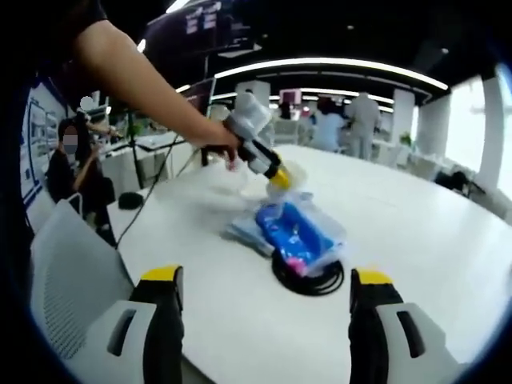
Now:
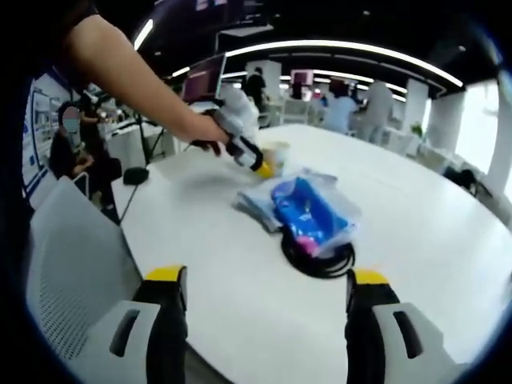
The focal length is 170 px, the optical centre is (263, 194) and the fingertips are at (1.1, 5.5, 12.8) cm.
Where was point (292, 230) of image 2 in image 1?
[281, 252]
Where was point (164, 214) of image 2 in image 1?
[160, 239]
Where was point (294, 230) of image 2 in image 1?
[283, 253]
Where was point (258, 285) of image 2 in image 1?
[252, 305]
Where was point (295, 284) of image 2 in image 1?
[286, 302]
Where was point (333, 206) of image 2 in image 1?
[319, 228]
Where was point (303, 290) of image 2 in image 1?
[294, 308]
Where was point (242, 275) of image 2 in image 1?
[235, 297]
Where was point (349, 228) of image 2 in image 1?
[336, 248]
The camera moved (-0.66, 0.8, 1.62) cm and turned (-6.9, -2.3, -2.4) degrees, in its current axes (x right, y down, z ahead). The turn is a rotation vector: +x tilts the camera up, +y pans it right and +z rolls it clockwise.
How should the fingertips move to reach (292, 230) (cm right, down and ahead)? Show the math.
Match in image 1: (281, 252)
Lens distortion: small
Without the rotation = (281, 252) rotated by (6.9, 2.3, 2.4) degrees = (285, 231)
Parallax in x = 285 - 292 = -7 px, too small to triangulate
Estimated depth ≈ 23.8 cm
Right of the camera = (x - centre x) * depth / focal length = (292 - 263) * 23.8 / 170 = 4.1 cm
Down from the camera = (y - centre y) * depth / focal length = (230 - 194) * 23.8 / 170 = 5.0 cm
Offset = (right, down, depth) - fingertips = (4.1, 5.0, 23.8) - (1.1, 5.5, 12.8) = (3.0, -0.5, 11.0) cm
Is that point where the fingertips would close? no
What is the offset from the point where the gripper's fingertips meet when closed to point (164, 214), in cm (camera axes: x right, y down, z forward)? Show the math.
Match in image 1: (160, 239)
Lens distortion: too large to triangulate
Estimated depth ≈ 28.4 cm
Right of the camera ≈ -18.9 cm
Down from the camera ≈ 3.6 cm
Offset = (right, down, depth) - fingertips = (-18.9, 3.6, 28.4) - (1.1, 5.5, 12.8) = (-20.0, -1.9, 15.6) cm
Is that point where the fingertips would close? no
